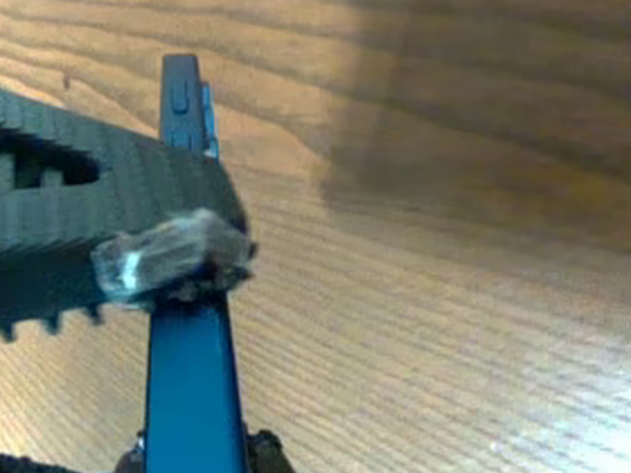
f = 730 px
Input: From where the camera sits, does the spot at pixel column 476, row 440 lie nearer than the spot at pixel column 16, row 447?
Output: yes
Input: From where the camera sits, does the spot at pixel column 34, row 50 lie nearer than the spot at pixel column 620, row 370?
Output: no
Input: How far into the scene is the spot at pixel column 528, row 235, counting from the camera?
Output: 17.5 centimeters
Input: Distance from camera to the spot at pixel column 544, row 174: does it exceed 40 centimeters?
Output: no
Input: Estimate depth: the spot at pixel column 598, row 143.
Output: 16.4 centimeters
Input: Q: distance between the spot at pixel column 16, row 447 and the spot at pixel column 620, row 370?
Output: 31.2 centimeters
